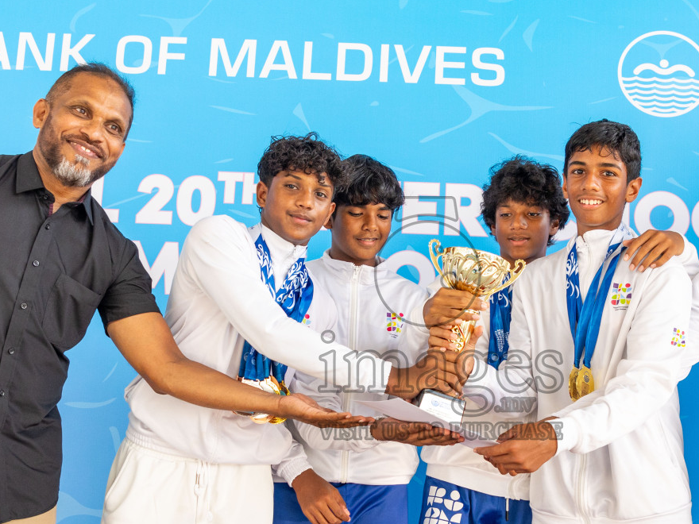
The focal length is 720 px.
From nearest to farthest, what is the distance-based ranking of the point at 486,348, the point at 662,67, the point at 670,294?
the point at 670,294 < the point at 486,348 < the point at 662,67

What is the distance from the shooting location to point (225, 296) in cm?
238

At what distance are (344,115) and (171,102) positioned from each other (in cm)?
81

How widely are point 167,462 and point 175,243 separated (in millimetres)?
1361

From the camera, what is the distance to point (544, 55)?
343 cm

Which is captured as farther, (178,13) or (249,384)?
(178,13)

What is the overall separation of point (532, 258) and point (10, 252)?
5.96ft

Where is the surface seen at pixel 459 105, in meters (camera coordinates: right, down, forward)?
(0.53, -0.74, 3.45)

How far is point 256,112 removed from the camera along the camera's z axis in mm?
3544

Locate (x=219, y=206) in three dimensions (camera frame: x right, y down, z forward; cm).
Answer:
(-59, -25, 347)

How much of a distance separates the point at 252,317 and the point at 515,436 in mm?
893

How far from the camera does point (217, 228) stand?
252cm

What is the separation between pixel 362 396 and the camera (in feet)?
8.27

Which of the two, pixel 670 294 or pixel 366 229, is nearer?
pixel 670 294

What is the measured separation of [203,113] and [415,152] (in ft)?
3.30

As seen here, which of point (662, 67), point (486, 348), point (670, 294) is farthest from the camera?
point (662, 67)

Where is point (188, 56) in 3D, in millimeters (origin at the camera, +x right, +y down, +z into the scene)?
(-741, -959, 3625)

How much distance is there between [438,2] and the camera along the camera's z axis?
3543 millimetres

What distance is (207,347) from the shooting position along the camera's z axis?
249 centimetres

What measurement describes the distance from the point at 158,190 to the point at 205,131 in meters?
0.35

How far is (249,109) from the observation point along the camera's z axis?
355cm

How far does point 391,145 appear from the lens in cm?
346

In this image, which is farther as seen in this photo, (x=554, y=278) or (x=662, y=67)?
(x=662, y=67)
